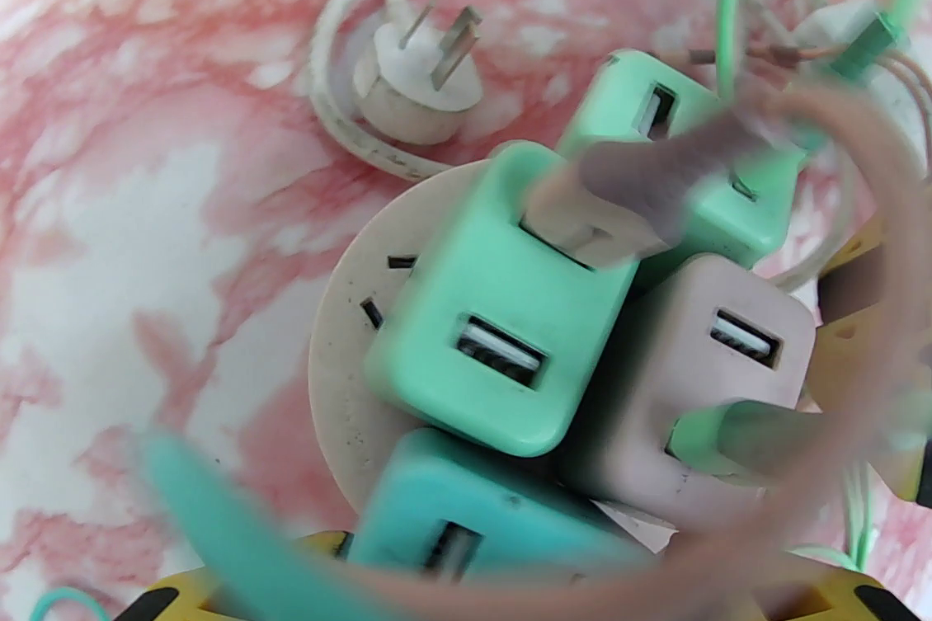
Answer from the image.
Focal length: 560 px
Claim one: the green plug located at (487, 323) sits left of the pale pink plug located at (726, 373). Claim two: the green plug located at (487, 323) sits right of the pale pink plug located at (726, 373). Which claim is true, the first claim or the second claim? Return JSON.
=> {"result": "the first claim"}
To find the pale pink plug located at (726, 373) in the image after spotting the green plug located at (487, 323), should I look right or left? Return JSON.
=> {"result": "right"}
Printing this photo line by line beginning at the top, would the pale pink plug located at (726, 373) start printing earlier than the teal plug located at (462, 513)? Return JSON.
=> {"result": "yes"}
